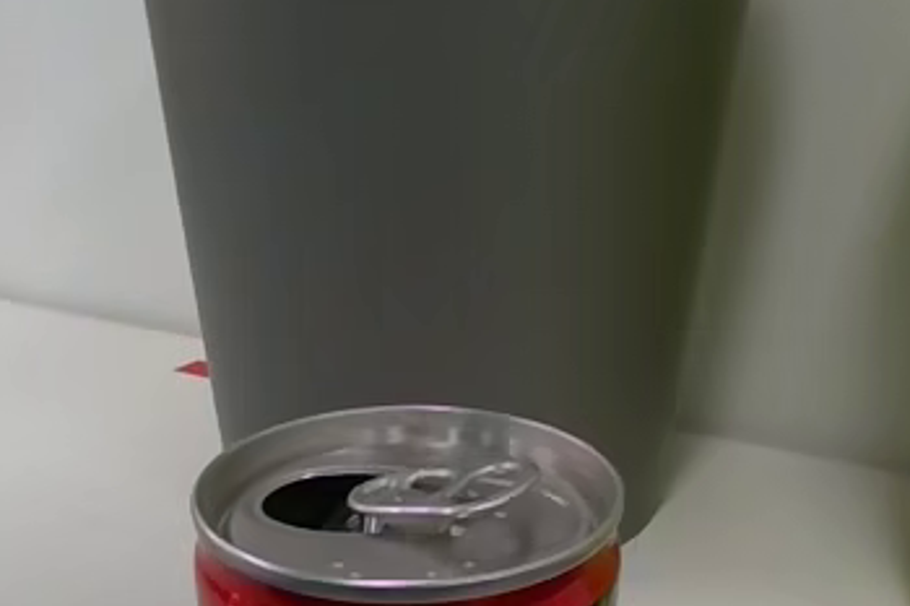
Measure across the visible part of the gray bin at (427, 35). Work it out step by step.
Real size ≈ 16.4 cm
Opposite edges: (149, 14), (718, 125)
Apparent size = √((718 - 149)² + (125 - 14)²) = 580 px
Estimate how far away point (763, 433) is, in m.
0.425
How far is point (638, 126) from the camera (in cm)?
26.8
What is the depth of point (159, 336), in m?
0.562
